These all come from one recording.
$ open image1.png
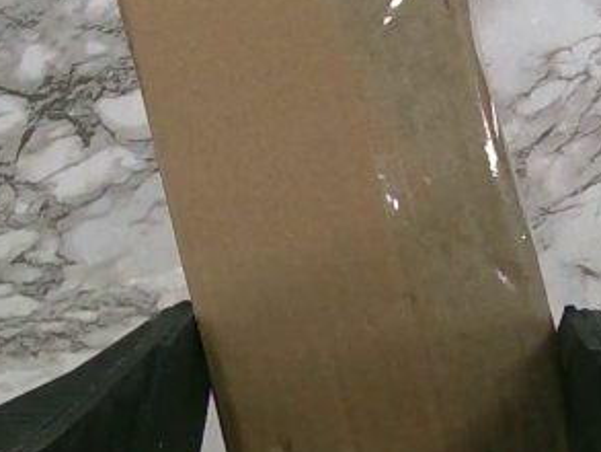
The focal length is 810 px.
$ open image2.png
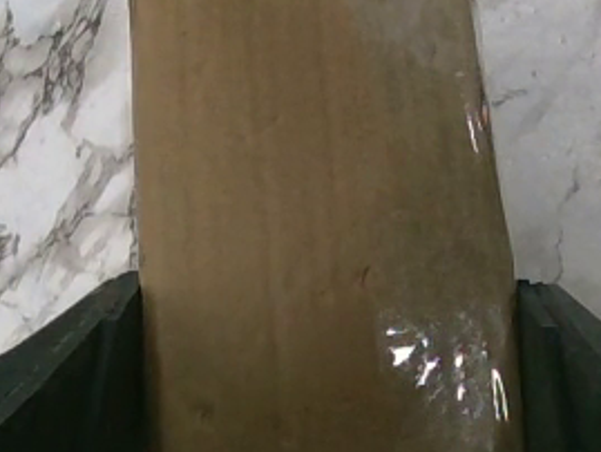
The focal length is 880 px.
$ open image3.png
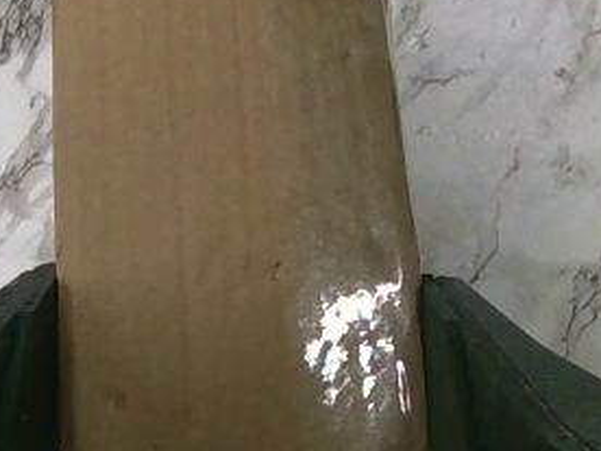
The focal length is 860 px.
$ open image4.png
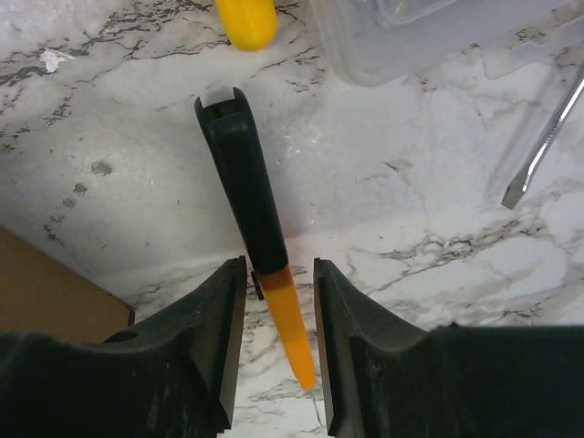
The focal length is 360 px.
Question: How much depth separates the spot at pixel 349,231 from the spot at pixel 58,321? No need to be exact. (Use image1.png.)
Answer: 184 millimeters

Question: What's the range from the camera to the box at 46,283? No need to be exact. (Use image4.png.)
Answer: 135 millimeters

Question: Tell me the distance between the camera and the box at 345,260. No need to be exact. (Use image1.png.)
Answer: 138 millimeters

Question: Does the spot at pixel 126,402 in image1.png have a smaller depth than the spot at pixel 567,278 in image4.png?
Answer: Yes

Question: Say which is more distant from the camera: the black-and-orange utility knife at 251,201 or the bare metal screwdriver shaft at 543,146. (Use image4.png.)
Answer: The bare metal screwdriver shaft

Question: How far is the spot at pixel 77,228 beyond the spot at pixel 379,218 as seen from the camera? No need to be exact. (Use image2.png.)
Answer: 230 millimeters

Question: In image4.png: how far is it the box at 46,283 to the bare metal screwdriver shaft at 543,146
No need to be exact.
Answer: 220 millimeters

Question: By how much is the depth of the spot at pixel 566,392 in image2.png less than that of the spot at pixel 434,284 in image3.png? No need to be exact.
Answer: 26 millimeters

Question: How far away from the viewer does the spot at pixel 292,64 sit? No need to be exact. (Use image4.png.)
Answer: 131 millimeters

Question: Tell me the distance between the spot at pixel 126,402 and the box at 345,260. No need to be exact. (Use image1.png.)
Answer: 46 millimeters

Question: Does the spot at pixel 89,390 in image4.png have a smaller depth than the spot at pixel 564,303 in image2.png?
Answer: Yes

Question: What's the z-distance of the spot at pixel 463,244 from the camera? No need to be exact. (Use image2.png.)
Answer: 141 millimeters

